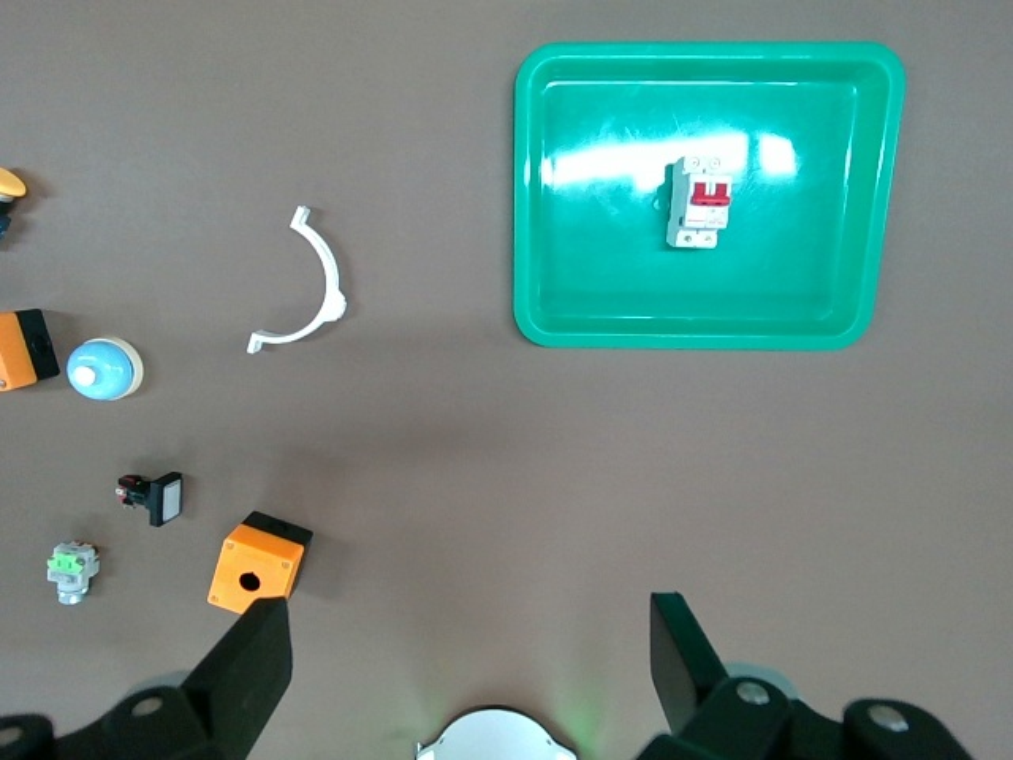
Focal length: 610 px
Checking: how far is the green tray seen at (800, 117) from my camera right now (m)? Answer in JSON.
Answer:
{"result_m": 0.548}
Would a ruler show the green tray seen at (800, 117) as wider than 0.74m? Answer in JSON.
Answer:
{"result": false}
